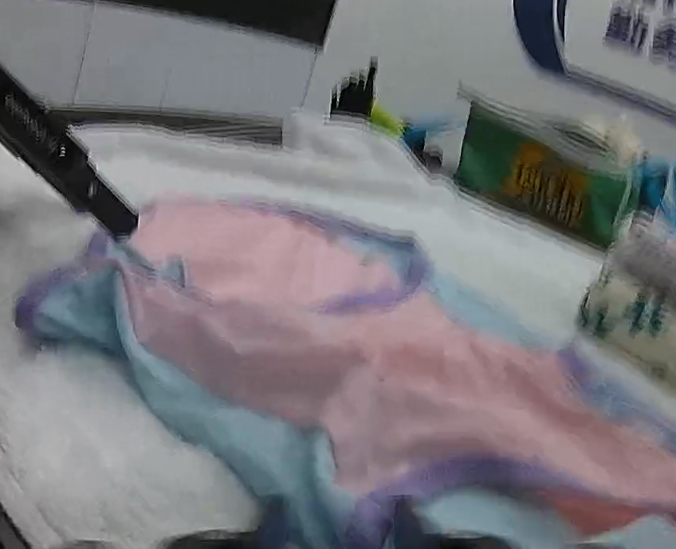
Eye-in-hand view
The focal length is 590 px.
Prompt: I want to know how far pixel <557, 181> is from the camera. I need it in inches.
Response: Approximately 31.0 in

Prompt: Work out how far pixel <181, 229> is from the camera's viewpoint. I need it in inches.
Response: Approximately 14.5 in

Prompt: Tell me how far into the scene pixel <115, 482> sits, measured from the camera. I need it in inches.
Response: Approximately 6.4 in

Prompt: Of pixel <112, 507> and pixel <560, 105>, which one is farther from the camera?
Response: Pixel <560, 105>

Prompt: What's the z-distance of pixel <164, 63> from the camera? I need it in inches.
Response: Approximately 86.3 in

